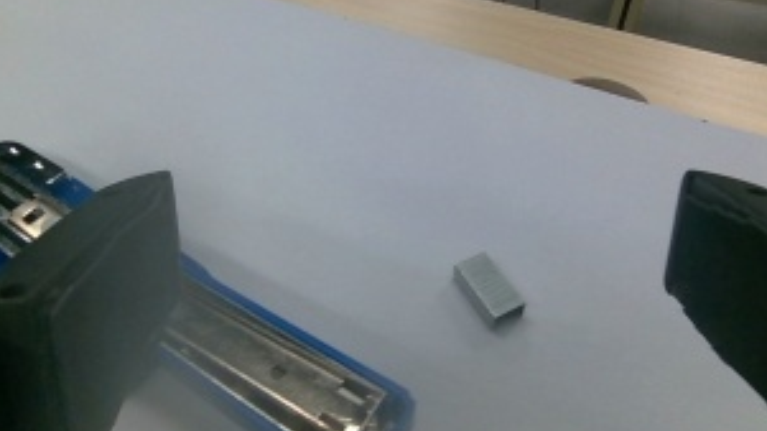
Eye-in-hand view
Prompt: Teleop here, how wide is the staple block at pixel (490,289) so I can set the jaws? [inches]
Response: Around 0.6in, I'd say.

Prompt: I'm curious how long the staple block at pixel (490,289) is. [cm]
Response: 2.4cm or so.

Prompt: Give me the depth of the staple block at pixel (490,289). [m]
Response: Estimated at 0.183m.

